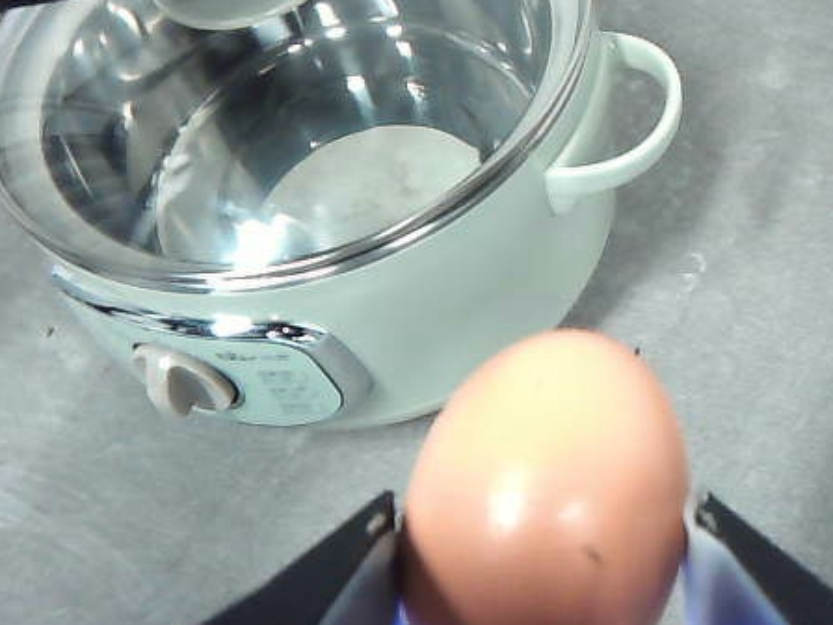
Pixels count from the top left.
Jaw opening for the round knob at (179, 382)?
Approximately 3.6 centimeters
